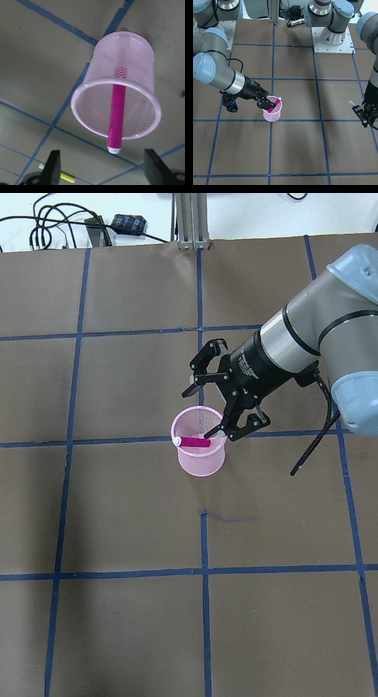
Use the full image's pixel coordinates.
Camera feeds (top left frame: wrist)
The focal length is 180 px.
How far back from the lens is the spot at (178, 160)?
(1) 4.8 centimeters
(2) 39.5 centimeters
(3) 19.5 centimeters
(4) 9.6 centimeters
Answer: 2
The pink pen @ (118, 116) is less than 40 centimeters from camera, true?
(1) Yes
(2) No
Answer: 1
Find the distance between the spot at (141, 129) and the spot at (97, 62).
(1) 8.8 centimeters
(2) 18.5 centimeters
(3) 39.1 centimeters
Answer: 1
